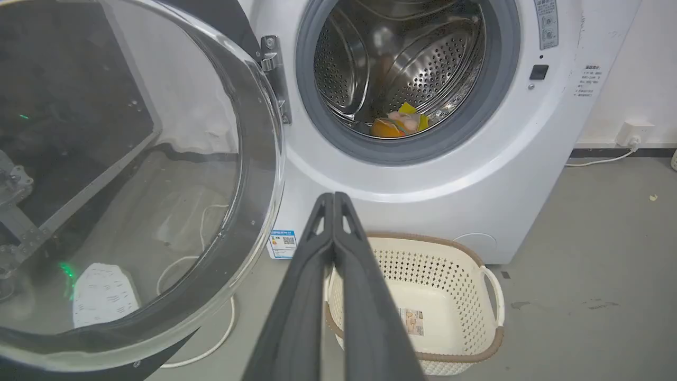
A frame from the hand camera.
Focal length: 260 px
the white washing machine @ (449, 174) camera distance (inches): 19.9
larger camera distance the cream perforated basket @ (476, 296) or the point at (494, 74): cream perforated basket @ (476, 296)
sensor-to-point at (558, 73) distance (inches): 15.0
